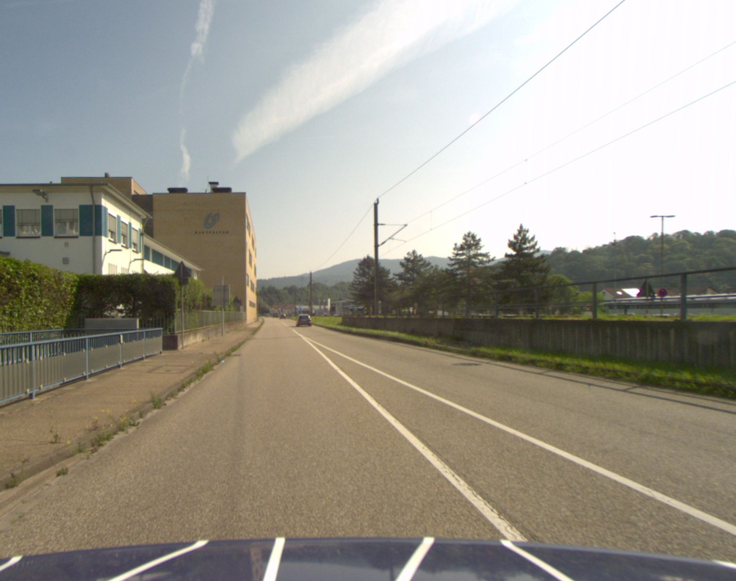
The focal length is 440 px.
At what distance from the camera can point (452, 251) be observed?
204 feet

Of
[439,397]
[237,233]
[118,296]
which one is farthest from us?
[237,233]

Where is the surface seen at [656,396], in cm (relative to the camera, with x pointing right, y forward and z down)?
(502, 901, 195)

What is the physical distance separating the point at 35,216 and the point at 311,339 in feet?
54.6

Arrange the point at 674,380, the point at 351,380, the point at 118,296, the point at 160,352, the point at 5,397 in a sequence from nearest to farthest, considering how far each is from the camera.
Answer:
the point at 5,397, the point at 674,380, the point at 351,380, the point at 160,352, the point at 118,296

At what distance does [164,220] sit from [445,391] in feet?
188

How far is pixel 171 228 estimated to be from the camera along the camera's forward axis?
57.2 m

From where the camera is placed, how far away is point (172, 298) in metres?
17.4

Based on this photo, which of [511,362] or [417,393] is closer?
[417,393]

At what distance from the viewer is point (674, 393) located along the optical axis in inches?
349

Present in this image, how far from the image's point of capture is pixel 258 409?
7549 millimetres

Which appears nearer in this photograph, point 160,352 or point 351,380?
point 351,380

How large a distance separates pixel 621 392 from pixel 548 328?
4.89 metres

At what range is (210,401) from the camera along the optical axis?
328 inches

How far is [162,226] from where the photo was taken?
56.9m

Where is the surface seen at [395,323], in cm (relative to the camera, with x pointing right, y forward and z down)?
(145, 2843, 214)

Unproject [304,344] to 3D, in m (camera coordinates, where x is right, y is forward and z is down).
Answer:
(-3.45, 22.61, 2.86)

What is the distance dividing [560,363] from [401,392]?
4810 mm

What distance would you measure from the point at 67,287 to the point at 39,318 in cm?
221

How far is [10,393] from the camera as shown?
5.96 m

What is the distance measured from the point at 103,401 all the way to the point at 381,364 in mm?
8524

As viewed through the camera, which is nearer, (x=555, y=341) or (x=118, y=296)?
(x=555, y=341)

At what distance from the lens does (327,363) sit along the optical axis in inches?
566
